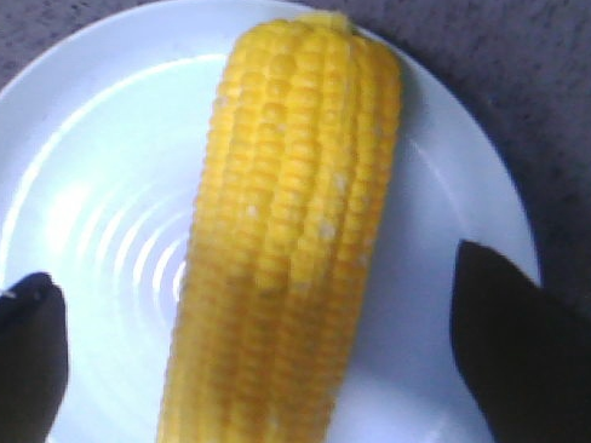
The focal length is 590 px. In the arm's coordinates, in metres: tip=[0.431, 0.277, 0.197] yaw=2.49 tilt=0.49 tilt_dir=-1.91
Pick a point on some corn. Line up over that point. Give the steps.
Corn: pixel (308, 102)
Spot straight below the gripper: (285, 291)
Error right in the image ≈ 0.008 m
Error up in the image ≈ 0.046 m
Image right, in the arm's axes = (cos(yaw), sin(yaw)) = (cos(2.49), sin(2.49)) = (-0.795, 0.606)
Image up, in the arm's axes = (-sin(yaw), cos(yaw)) = (-0.606, -0.795)
Move = error right · image right + error up · image up = 0.008 · (-0.795, 0.606) + 0.046 · (-0.606, -0.795) = (-0.034, -0.032) m
New position = tip + move = (0.431, 0.277) + (-0.034, -0.032) = (0.397, 0.245) m
Length of the move = √((-0.034)² + (-0.032)²) = 0.047 m
Lined up already (within 0.02 m)? 0.047 ≥ 0.02, so no
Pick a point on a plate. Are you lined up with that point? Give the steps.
Plate: pixel (70, 180)
Spot straight below the gripper: (285, 291)
Error right in the image ≈ -0.076 m
Error up in the image ≈ 0.032 m
Image right, in the arm's axes = (cos(yaw), sin(yaw)) = (cos(2.49), sin(2.49)) = (-0.795, 0.606)
Image up, in the arm's axes = (-sin(yaw), cos(yaw)) = (-0.606, -0.795)
Move = error right · image right + error up · image up = -0.076 · (-0.795, 0.606) + 0.032 · (-0.606, -0.795) = (0.041, -0.071) m
New position = tip + move = (0.431, 0.277) + (0.041, -0.071) = (0.472, 0.206) m
Length of the move = √(0.041² + (-0.071)²) = 0.082 m
Lined up (within 0.02 m)? 0.082 ≥ 0.02, so no
